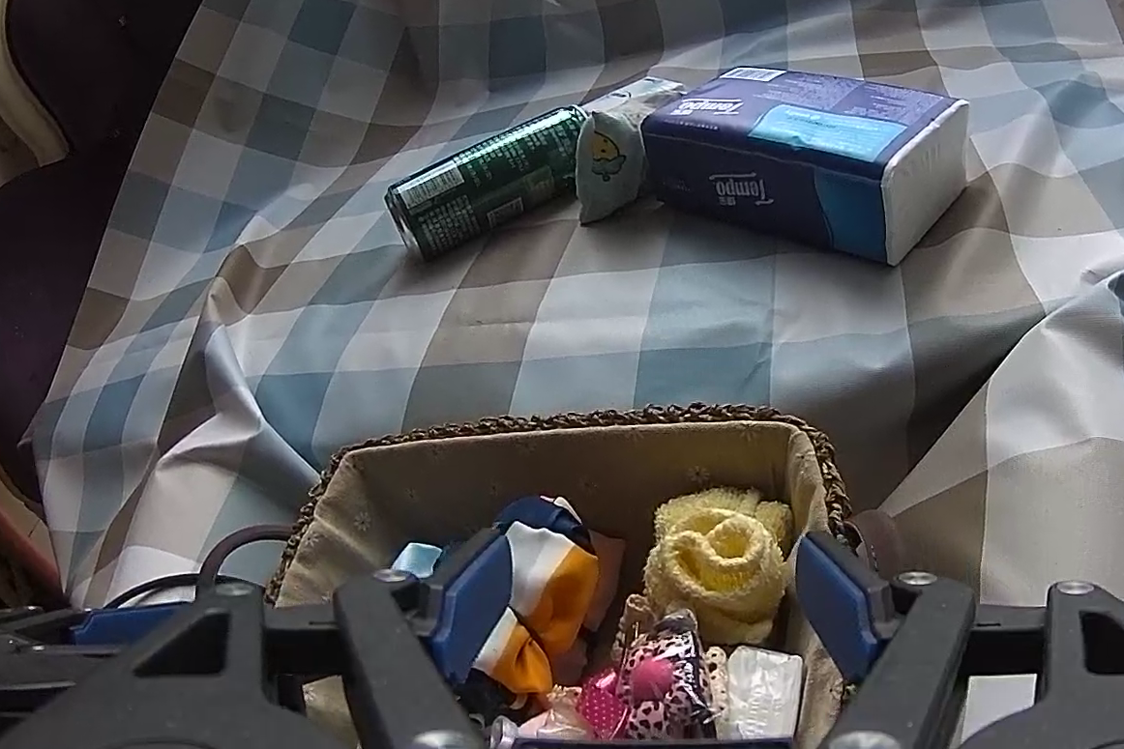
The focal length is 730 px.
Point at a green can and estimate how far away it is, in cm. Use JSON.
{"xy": [475, 191], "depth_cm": 43.3}
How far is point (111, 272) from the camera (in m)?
0.551
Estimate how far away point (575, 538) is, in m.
0.280
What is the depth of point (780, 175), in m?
0.347
